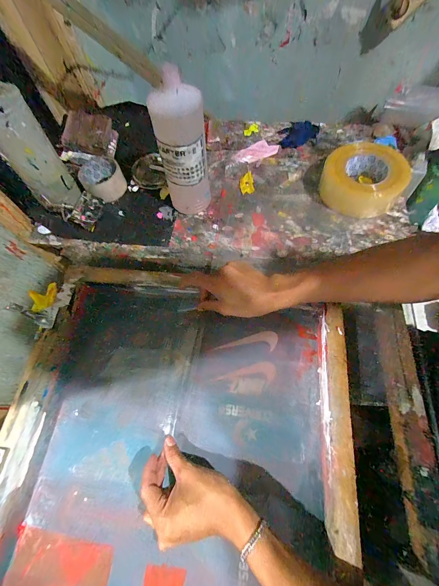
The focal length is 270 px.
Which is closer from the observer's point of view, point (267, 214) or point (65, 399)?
point (65, 399)

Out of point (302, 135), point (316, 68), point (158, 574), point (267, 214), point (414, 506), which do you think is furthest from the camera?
point (316, 68)

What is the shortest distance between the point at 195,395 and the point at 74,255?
36.3 centimetres

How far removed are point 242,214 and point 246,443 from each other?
1.349ft

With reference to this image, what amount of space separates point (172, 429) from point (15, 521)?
220 mm

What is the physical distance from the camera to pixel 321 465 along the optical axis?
0.344 meters

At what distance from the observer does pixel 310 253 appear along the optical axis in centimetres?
49.3

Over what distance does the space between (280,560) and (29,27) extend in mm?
1047

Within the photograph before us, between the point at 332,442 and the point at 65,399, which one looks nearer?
the point at 332,442

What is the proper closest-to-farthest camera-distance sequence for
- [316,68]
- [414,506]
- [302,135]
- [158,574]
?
[158,574], [414,506], [302,135], [316,68]

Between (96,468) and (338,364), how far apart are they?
1.188ft

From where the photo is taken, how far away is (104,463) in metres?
0.366

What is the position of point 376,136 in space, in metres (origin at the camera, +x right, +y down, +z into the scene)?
(0.366, -0.365, 0.622)

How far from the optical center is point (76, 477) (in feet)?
1.177

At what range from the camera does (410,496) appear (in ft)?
1.164

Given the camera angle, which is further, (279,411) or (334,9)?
(334,9)

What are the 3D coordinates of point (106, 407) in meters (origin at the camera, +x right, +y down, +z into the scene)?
(-0.168, 0.171, 0.398)

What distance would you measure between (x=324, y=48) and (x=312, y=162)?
574 millimetres

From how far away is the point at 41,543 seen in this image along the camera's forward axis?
325mm

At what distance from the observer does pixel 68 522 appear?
1.102ft

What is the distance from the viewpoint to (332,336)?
391mm

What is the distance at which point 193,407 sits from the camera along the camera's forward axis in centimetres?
39.4

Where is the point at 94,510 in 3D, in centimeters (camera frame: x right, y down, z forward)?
(-16.0, 27.8, 34.1)
